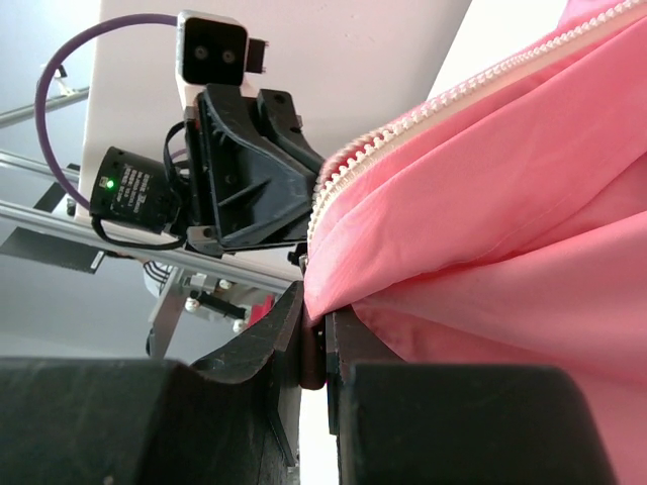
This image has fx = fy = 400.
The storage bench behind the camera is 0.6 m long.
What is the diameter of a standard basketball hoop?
18 inches (about 46 cm)
From where this photo was taken, how far away is the teeth at (405, 125)? Use meters. Leave out the unit.
0.132
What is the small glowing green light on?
A black cylindrical device
How far does the camera sit from the surface at (380, 346)? Use meters. Leave out the unit.
0.086
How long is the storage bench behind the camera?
0.6 m
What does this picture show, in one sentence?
Black robot grippers are holding a piece of pink fabric with a pale zipper along its edge.
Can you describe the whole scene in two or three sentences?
Pink fabric with a pale zipper fills the right side, with its corner held by dark gripper fingers at the bottom. Another black gripper, with a purple cable and a black cylindrical part, reaches in from the upper left. Behind them are a white surface, metal rails and a grey floor.
